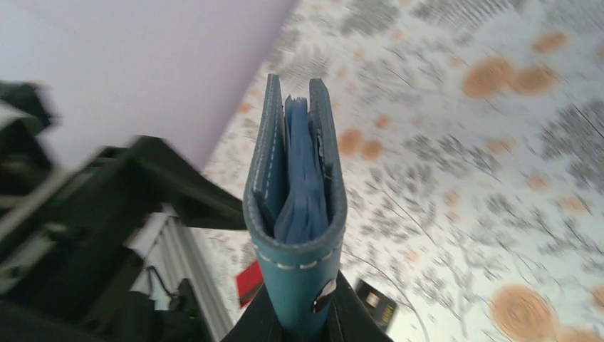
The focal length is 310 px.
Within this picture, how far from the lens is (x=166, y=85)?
24.24 inches

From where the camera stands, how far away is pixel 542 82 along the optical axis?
0.27 meters

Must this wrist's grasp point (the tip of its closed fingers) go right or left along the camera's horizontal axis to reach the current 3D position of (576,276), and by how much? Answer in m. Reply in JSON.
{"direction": "right", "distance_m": 0.193}

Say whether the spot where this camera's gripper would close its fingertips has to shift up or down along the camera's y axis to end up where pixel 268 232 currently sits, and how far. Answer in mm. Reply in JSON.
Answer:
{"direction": "up", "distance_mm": 23}

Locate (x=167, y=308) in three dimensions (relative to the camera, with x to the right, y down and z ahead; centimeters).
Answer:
(-26.5, 26.1, 59.0)

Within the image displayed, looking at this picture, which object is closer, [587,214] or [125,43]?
[587,214]

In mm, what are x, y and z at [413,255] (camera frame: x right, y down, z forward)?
(109, 81, 302)

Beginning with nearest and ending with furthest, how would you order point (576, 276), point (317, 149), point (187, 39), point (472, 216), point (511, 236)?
point (317, 149) < point (576, 276) < point (511, 236) < point (472, 216) < point (187, 39)

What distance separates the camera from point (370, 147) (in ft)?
1.26

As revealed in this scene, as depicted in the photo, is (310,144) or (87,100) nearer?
(310,144)

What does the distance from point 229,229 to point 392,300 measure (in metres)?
0.20

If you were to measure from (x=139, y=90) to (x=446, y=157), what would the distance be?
1.852 feet

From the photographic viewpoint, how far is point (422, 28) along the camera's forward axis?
0.39 metres

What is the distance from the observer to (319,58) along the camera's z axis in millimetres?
532

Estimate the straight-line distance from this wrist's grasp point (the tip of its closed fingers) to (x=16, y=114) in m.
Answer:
0.13

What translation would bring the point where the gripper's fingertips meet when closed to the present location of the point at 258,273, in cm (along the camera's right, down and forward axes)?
(-6.9, 11.4, 35.8)

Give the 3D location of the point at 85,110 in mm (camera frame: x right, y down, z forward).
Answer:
(-404, -117, 561)

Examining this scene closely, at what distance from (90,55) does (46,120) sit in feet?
1.70

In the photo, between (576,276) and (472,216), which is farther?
(472,216)

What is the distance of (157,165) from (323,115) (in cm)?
13.0

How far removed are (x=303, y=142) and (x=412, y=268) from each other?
0.27 metres

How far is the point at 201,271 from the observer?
1.849ft

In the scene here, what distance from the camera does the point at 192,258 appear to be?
604 mm

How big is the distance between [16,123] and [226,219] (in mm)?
105

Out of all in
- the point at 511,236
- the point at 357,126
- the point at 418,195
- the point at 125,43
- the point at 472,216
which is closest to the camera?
the point at 511,236

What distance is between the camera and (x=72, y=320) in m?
0.16

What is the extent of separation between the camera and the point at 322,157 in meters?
0.07
